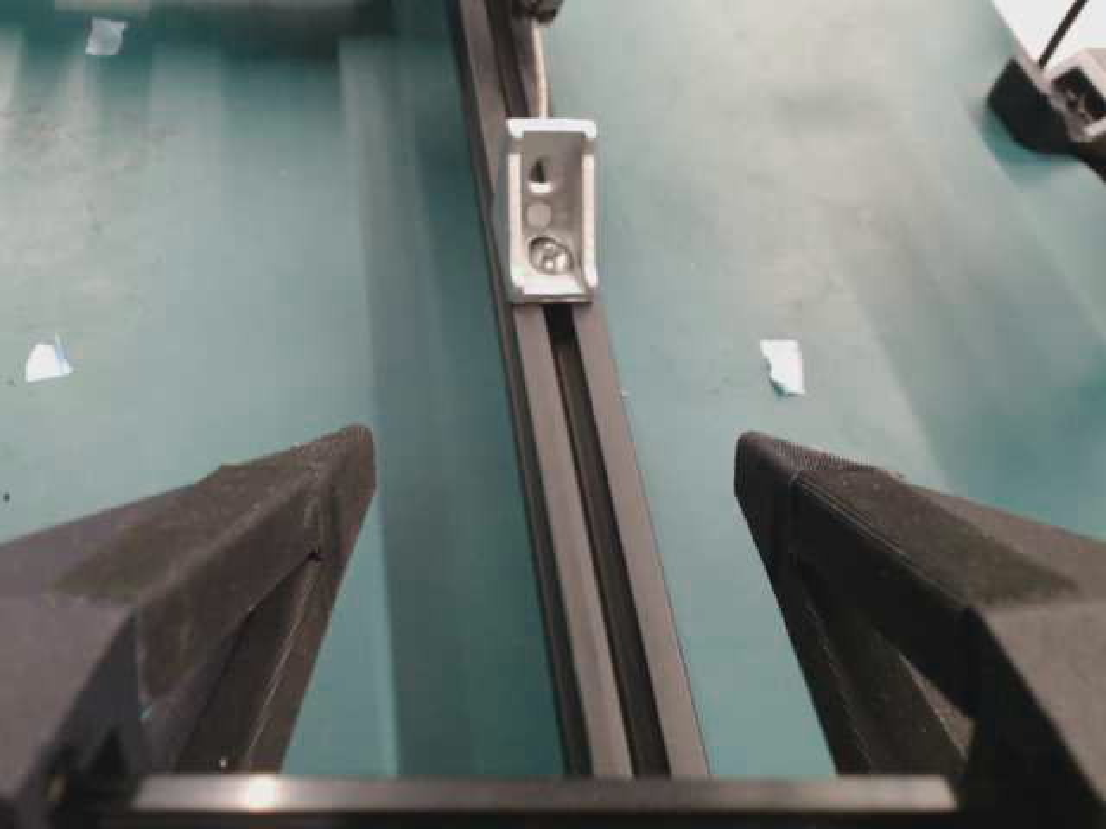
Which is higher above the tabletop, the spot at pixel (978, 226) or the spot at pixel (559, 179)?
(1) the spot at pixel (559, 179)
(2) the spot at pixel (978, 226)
1
